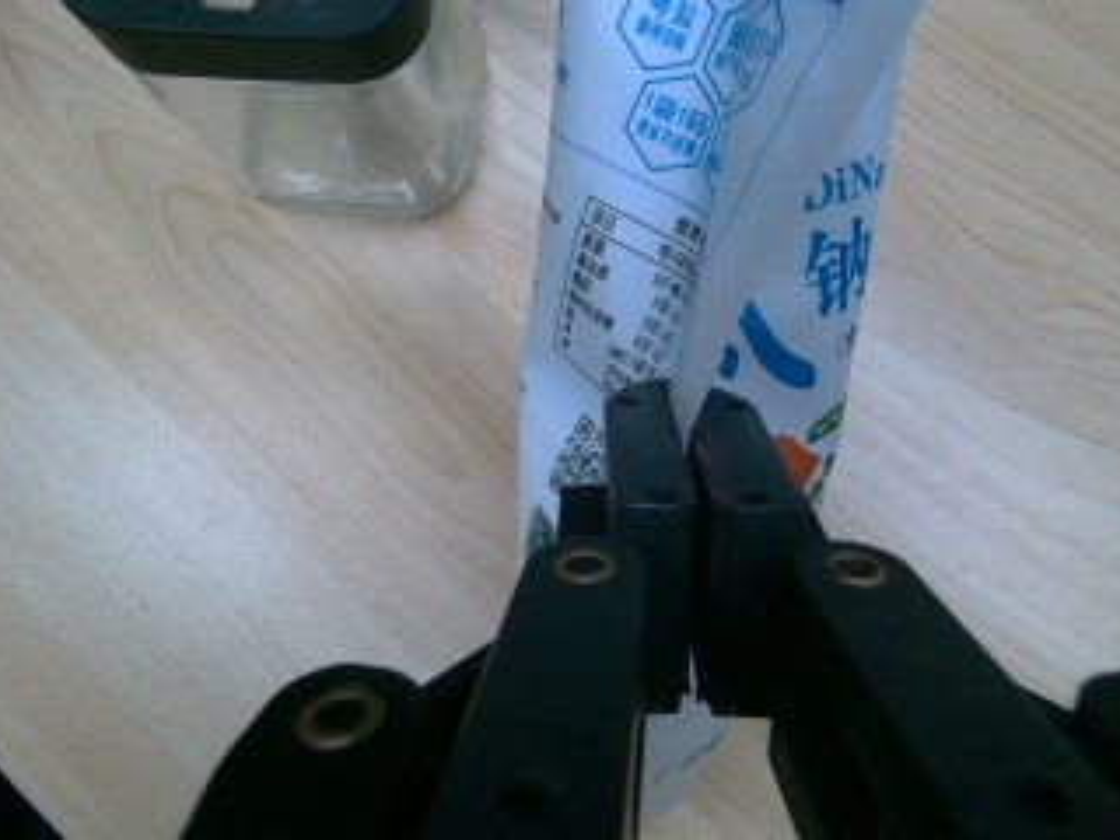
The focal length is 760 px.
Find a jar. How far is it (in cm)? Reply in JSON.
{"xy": [327, 89], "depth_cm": 16.2}
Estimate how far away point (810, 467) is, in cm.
15.6
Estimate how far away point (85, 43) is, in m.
0.236
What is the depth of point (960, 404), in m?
0.217
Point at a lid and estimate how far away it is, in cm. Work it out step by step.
Location: (222, 40)
Edges: (106, 42), (418, 42)
Apparent size = 418 - 106 = 312 px
Real size: about 6.1 cm
Depth = focal length * real size / apparent size = 760 * 6.1 / 312 = 14.9 cm
